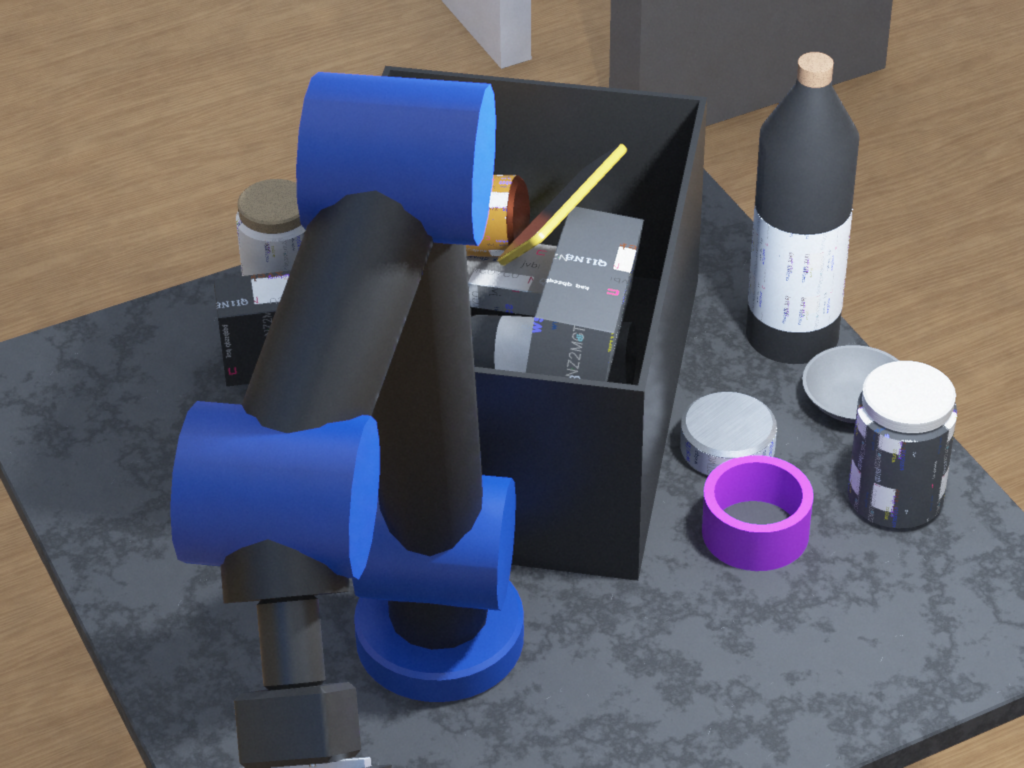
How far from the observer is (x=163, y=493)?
2188 mm

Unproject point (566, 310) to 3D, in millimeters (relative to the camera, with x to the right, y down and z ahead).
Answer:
(44, -60, 2013)

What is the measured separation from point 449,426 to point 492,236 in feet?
1.442

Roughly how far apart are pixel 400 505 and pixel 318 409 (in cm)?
31.6

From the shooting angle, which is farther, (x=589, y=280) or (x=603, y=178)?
(x=603, y=178)

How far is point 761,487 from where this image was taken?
215.9 centimetres

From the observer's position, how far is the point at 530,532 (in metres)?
2.087

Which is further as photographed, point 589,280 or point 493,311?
point 493,311

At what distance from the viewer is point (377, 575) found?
76.16 inches

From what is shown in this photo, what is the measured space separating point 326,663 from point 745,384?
49.9cm

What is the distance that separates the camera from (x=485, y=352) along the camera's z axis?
2.143 metres

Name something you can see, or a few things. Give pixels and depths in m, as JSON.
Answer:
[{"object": "phone", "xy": [561, 205], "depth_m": 2.152}, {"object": "jar", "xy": [902, 444], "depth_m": 2.070}]

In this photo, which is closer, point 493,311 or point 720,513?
point 720,513

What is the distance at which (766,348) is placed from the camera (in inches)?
90.67

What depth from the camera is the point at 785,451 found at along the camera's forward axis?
2.217 meters

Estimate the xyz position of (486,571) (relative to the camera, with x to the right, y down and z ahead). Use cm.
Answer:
(-2.0, 14.6, 191.9)

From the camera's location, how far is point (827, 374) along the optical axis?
2.276 meters

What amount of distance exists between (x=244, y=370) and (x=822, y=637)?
0.597 m
